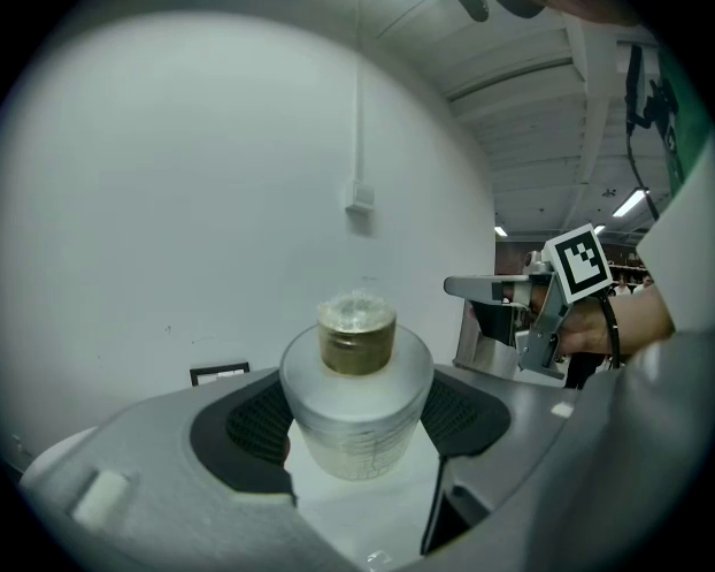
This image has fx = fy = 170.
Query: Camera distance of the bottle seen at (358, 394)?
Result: approx. 5.9 cm
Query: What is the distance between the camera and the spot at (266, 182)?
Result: approx. 37.0 cm
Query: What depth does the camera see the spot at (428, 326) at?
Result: approx. 88.5 cm
